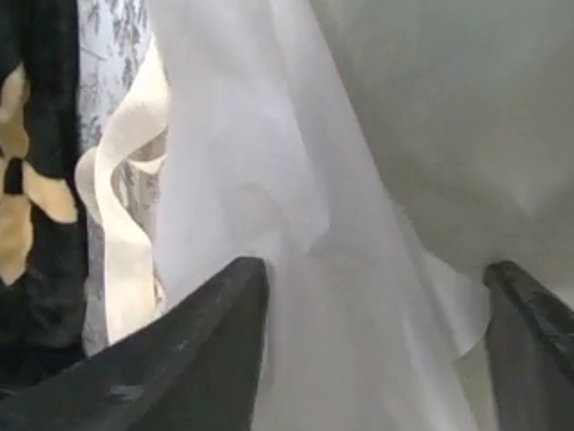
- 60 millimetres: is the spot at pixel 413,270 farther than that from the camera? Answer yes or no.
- yes
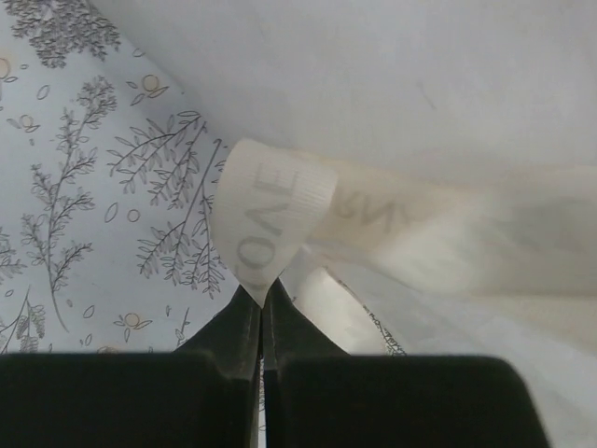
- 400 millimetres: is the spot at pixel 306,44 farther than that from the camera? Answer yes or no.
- no
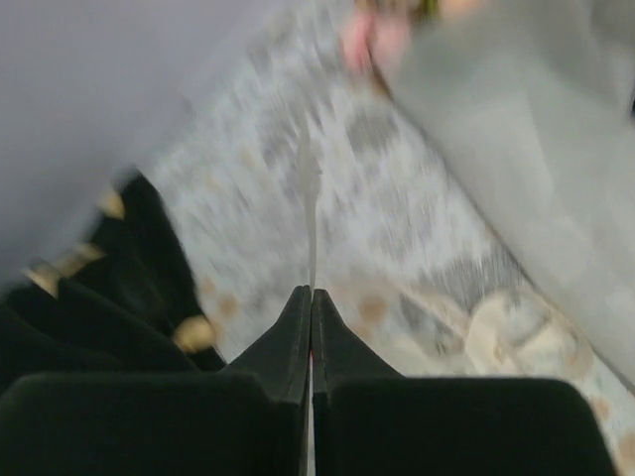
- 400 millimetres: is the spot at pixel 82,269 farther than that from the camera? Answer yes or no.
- yes
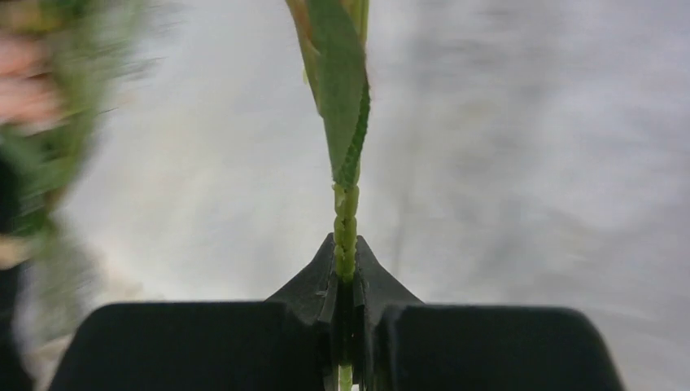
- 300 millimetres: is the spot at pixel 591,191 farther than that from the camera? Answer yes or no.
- no
